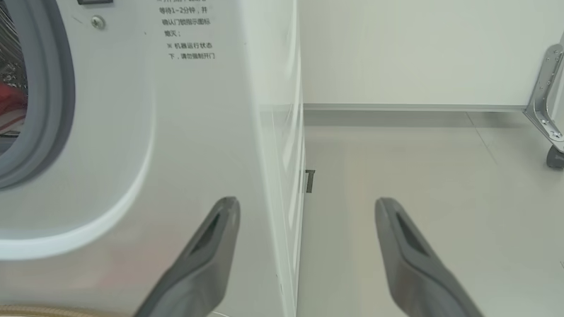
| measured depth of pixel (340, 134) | 88 cm |
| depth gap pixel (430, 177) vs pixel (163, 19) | 53 cm |
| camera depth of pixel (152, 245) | 31 cm |
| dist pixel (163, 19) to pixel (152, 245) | 20 cm |
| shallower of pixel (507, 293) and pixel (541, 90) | pixel (507, 293) |
